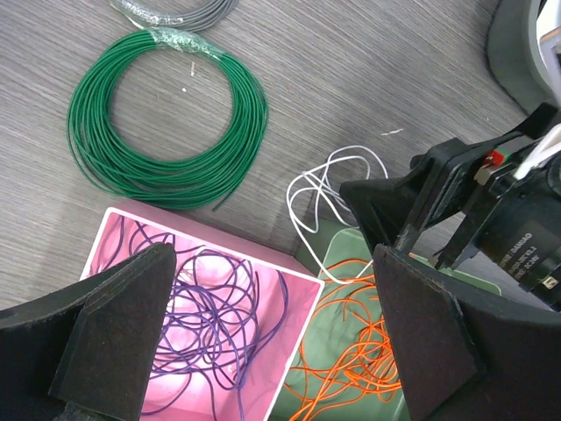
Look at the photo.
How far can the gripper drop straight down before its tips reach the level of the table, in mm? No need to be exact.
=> 147 mm
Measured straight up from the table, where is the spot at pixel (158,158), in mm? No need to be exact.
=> 0 mm
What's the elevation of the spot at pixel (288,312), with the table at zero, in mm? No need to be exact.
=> 43 mm
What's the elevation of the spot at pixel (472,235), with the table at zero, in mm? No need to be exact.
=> 134 mm
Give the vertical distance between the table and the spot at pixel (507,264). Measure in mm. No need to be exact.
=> 143 mm
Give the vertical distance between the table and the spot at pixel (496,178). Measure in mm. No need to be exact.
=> 155 mm
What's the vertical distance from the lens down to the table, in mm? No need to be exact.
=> 288 mm
